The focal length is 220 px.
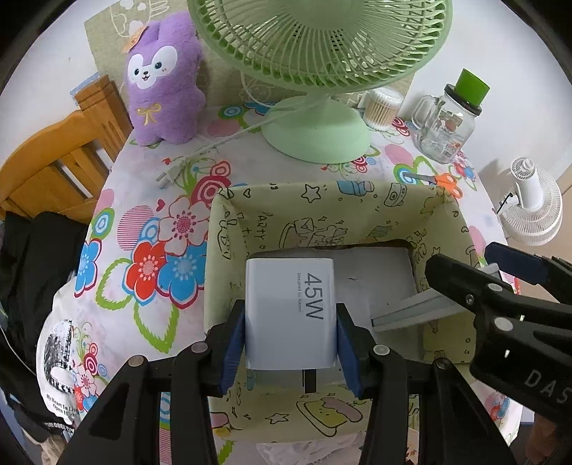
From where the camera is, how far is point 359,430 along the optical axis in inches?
3.22

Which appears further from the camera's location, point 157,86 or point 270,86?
point 270,86

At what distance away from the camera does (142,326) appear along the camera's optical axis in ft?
0.61

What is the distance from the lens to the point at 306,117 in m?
0.28

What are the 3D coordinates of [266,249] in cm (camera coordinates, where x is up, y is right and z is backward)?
(0.1, -2.0, -20.2)

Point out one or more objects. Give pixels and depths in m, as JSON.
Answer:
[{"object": "white charger", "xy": [290, 315], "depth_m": 0.100}]

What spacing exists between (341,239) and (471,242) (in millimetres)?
120

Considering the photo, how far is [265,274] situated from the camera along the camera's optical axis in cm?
10.6

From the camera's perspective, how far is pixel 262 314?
0.10 metres

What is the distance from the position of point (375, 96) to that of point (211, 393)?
0.41 meters

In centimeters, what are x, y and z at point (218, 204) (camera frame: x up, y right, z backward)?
(2.9, -4.4, -13.3)

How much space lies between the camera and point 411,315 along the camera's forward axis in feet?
0.43

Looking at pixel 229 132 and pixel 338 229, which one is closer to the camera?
pixel 338 229

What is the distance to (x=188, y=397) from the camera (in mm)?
50

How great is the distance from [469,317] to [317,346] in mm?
136

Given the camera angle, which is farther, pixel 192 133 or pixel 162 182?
pixel 192 133

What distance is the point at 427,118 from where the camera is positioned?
0.27 m

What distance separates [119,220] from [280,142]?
25.1 cm
